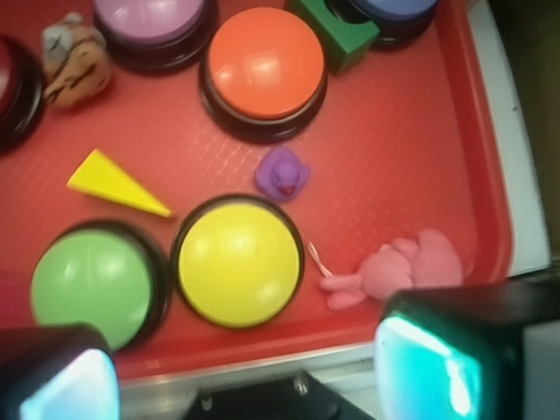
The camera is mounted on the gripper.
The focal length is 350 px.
Question: As a diptych made by cutting this image in two, which panel shows the part of the red tray at column 399, row 145, right or left?
Answer: Right

Question: Cropping in from just one edge, from which edge, top or bottom, would the orange button at column 266, row 61 survive longer than the yellow button at column 240, row 261?
Answer: Bottom

